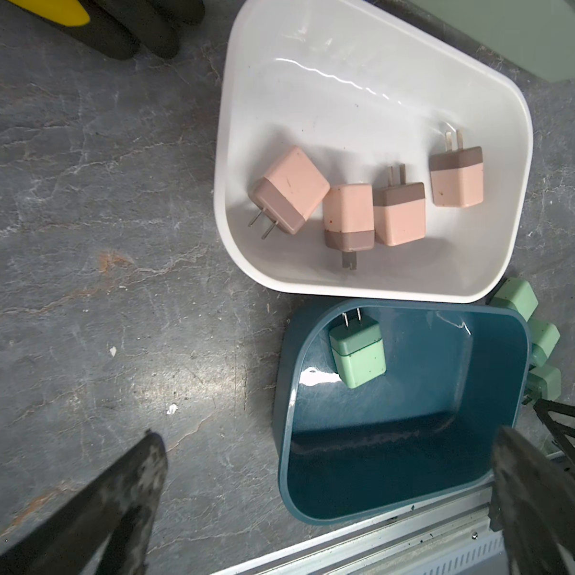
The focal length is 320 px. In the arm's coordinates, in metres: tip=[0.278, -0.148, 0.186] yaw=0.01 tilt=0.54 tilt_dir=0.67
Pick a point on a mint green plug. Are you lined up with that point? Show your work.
Mint green plug: pixel (357, 346)
Where the gripper would land: (228, 318)
Gap right in the picture ≈ 0.100 m
Gap up in the picture ≈ -0.028 m
Picture right, in the arm's axes = (cos(yaw), sin(yaw)) = (cos(0.01), sin(0.01)) = (1.000, 0.010)
Picture up, in the arm's axes = (-sin(yaw), cos(yaw)) = (-0.010, 1.000)
Move = gap right · picture right + gap up · picture up = 0.100 · (1.000, 0.010) + (-0.028) · (-0.010, 1.000) = (0.100, -0.027) m
Goal = tip + move = (0.278, -0.148) + (0.100, -0.027) = (0.378, -0.175) m
Distance to move = √(0.100² + (-0.027)²) = 0.104 m
Lined up (within 0.02 m)? 0.104 ≥ 0.02, so no
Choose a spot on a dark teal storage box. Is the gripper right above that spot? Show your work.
Dark teal storage box: pixel (386, 444)
Where the gripper would land: (228, 318)
Gap right in the picture ≈ 0.146 m
Gap up in the picture ≈ -0.137 m
Picture right, in the arm's axes = (cos(yaw), sin(yaw)) = (cos(0.01), sin(0.01)) = (1.000, 0.010)
Picture up, in the arm's axes = (-sin(yaw), cos(yaw)) = (-0.010, 1.000)
Move = gap right · picture right + gap up · picture up = 0.146 · (1.000, 0.010) + (-0.137) · (-0.010, 1.000) = (0.147, -0.136) m
Goal = tip + move = (0.278, -0.148) + (0.147, -0.136) = (0.425, -0.284) m
Distance to move = √(0.147² + (-0.136)²) = 0.200 m
Lined up (within 0.02 m)? 0.200 ≥ 0.02, so no
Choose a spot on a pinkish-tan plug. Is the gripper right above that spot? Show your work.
Pinkish-tan plug: pixel (290, 190)
Where the gripper would land: (228, 318)
Gap right in the picture ≈ 0.041 m
Gap up in the picture ≈ 0.089 m
Picture right, in the arm's axes = (cos(yaw), sin(yaw)) = (cos(0.01), sin(0.01)) = (1.000, 0.010)
Picture up, in the arm's axes = (-sin(yaw), cos(yaw)) = (-0.010, 1.000)
Move = gap right · picture right + gap up · picture up = 0.041 · (1.000, 0.010) + 0.089 · (-0.010, 1.000) = (0.040, 0.089) m
Goal = tip + move = (0.278, -0.148) + (0.040, 0.089) = (0.318, -0.059) m
Distance to move = √(0.040² + 0.089²) = 0.098 m
Lined up (within 0.02 m)? 0.098 ≥ 0.02, so no
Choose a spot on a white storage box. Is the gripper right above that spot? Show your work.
White storage box: pixel (338, 82)
Where the gripper would land: (228, 318)
Gap right in the picture ≈ 0.090 m
Gap up in the picture ≈ 0.169 m
Picture right, in the arm's axes = (cos(yaw), sin(yaw)) = (cos(0.01), sin(0.01)) = (1.000, 0.010)
Picture up, in the arm's axes = (-sin(yaw), cos(yaw)) = (-0.010, 1.000)
Move = gap right · picture right + gap up · picture up = 0.090 · (1.000, 0.010) + 0.169 · (-0.010, 1.000) = (0.088, 0.170) m
Goal = tip + move = (0.278, -0.148) + (0.088, 0.170) = (0.366, 0.022) m
Distance to move = √(0.088² + 0.170²) = 0.191 m
Lined up (within 0.02 m)? 0.191 ≥ 0.02, so no
